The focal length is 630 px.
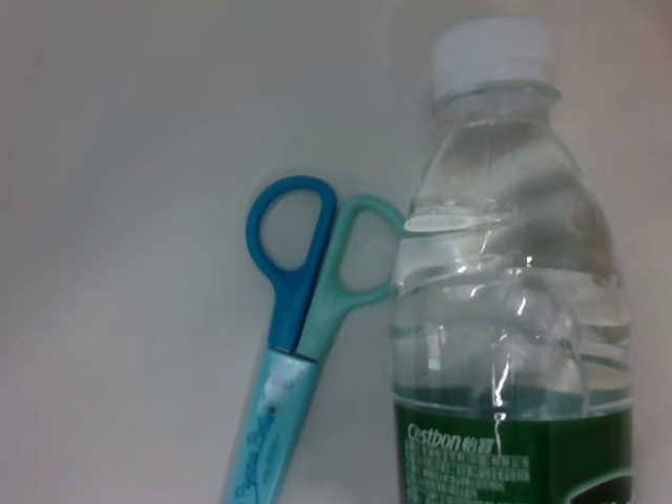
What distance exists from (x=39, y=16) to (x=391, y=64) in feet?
0.41

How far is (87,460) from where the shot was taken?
0.21 meters

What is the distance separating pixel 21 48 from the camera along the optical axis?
0.728 feet

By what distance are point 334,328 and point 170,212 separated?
0.07 meters

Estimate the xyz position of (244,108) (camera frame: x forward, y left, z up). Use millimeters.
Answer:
(211, 33, 48)

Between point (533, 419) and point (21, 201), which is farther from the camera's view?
point (21, 201)

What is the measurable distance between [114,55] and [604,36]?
159mm

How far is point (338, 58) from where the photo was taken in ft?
0.68

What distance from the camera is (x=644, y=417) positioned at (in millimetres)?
190

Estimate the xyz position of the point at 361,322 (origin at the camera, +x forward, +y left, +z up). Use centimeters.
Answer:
(20.2, -0.6, -2.2)

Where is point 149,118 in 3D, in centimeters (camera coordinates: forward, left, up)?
(21.5, 6.5, 4.6)

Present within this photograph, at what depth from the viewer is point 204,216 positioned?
21.1 cm

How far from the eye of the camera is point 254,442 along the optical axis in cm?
19.7

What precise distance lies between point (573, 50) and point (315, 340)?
4.74 inches

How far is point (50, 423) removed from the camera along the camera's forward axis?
0.699ft

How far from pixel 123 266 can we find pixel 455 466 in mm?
128

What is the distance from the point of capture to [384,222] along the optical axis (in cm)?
20.3

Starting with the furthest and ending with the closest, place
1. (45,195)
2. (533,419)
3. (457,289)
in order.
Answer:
(45,195) > (457,289) > (533,419)

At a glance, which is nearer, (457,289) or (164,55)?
(457,289)

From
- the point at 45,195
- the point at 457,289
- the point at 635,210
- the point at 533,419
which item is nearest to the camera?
the point at 533,419

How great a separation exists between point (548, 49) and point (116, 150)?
0.471ft

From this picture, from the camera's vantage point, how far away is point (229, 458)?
205 mm

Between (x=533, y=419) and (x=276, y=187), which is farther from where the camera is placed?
(x=276, y=187)
